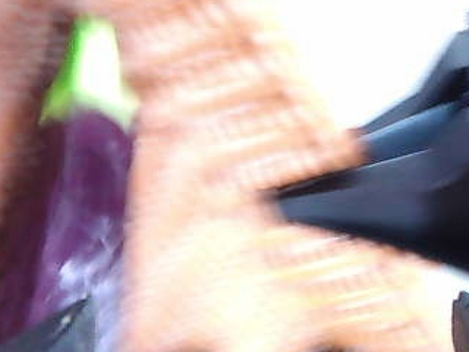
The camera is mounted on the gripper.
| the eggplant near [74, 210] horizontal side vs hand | Left |
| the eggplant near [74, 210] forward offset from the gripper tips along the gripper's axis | 55 millimeters |
